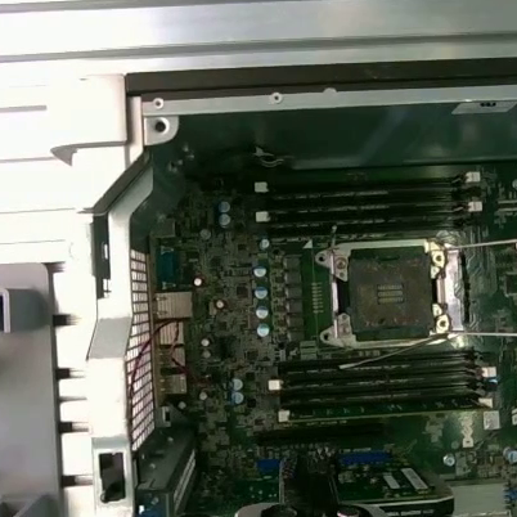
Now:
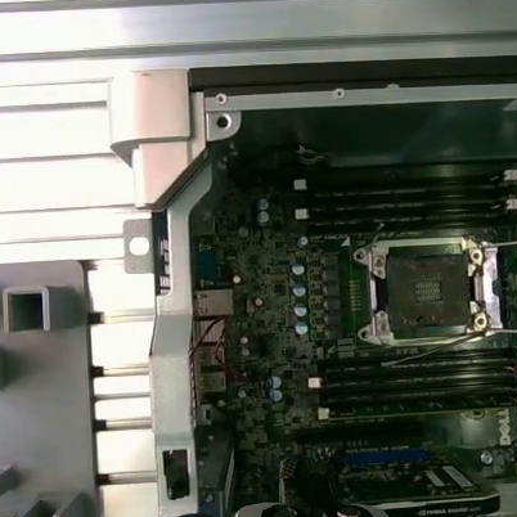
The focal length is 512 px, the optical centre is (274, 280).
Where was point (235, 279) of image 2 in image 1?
[196, 282]
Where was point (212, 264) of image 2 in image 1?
[174, 266]
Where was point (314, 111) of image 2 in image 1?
[253, 115]
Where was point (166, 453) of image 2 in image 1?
[105, 456]
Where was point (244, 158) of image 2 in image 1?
[202, 161]
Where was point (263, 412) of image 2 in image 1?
[225, 414]
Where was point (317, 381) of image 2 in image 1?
[277, 383]
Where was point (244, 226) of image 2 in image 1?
[207, 229]
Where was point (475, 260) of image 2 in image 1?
[437, 262]
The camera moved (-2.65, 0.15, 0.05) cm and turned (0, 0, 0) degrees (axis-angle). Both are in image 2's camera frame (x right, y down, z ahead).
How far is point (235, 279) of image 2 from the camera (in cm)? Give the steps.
In image 1: (196, 282)
Lens distortion: small
With the camera's turn undone = (196, 282) rotated by (0, 0, 0) degrees = (196, 282)
Parallax in x = 196 - 235 = -39 px
Pixels from centre = 196 - 274 = -78 px
Depth = (focal length × move right - pixels from centre × move ahead) / parallax = (512 × (-2.65) - (-78) × 0.05) / (-39) = (-1356.8 - (-3.9)) / (-39) = -1352.9 / (-39) = 34.7 cm
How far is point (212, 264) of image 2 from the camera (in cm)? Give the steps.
In image 1: (174, 266)
Lens distortion: small
With the camera's turn undone = (174, 266) rotated by (0, 0, 0) degrees = (174, 266)
Parallax in x = 174 - 212 = -38 px
Pixels from centre = 174 - 274 = -100 px
Depth = (focal length × move right - pixels from centre × move ahead) / parallax = (512 × (-2.65) - (-100) × 0.05) / (-38) = (-1356.8 - (-5)) / (-38) = -1351.8 / (-38) = 35.6 cm
